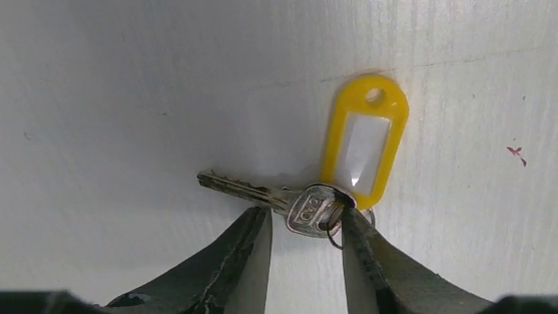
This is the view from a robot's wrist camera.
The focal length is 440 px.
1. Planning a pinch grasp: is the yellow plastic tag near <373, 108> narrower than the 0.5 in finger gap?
no
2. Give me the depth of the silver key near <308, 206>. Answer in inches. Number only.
6
